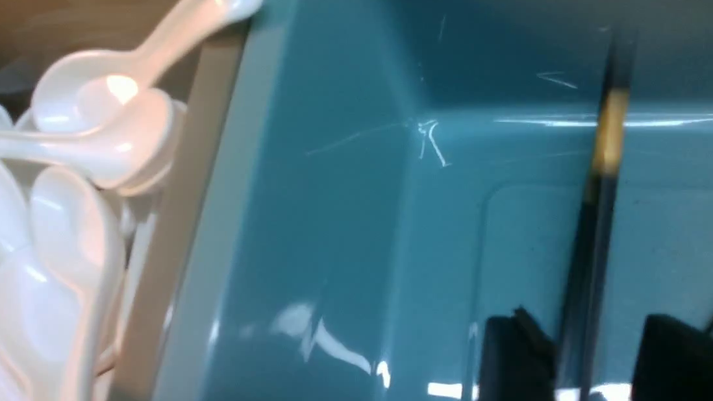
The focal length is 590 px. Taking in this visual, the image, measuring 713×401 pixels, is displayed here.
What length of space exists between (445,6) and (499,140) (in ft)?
0.187

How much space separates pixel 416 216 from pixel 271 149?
83 mm

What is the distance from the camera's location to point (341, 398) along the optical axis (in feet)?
0.653

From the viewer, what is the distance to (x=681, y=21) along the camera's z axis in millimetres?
204

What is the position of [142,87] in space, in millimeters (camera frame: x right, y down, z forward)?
(-85, -45, 236)

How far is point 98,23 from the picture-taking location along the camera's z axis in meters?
0.263

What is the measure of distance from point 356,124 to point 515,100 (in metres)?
0.071

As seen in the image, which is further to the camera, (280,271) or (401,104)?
(401,104)

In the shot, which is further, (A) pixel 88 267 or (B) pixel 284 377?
(A) pixel 88 267

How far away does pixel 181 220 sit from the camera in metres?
0.171

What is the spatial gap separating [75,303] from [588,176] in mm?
203

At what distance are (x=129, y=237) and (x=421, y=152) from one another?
12.2cm

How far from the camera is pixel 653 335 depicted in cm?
10.5

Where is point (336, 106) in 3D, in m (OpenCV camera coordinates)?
(-0.007, -0.032, 0.202)

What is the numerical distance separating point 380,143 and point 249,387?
0.106m

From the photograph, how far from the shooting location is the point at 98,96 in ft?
0.842

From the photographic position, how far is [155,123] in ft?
0.721

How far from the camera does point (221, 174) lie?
0.561 feet

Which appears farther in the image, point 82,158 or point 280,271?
point 82,158

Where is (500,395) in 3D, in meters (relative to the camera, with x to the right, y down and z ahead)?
(0.021, 0.029, 0.087)

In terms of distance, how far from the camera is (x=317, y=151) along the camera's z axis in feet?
0.628
